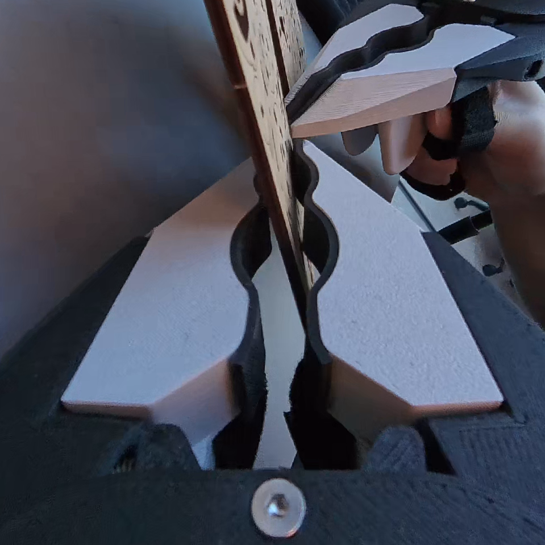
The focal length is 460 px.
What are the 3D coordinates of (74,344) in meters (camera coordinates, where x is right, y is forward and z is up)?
(-0.031, 0.078, -0.010)

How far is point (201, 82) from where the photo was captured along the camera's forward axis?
18.1cm

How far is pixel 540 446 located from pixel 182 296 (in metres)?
0.058

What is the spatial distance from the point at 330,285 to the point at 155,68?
0.126 metres

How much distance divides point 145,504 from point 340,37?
0.180 meters

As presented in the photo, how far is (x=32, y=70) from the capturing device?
130 millimetres

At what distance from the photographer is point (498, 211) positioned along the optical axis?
29.5 cm

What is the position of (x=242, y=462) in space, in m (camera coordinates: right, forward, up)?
(-0.008, 0.150, -0.054)

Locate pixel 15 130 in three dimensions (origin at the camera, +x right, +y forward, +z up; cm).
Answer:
(-7.0, 12.3, 4.0)

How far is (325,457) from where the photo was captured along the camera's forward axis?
167mm

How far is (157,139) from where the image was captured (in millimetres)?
157

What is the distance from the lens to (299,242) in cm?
11.5

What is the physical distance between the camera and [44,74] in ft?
0.435

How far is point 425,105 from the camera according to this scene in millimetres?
162

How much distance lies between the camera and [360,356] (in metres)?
0.074
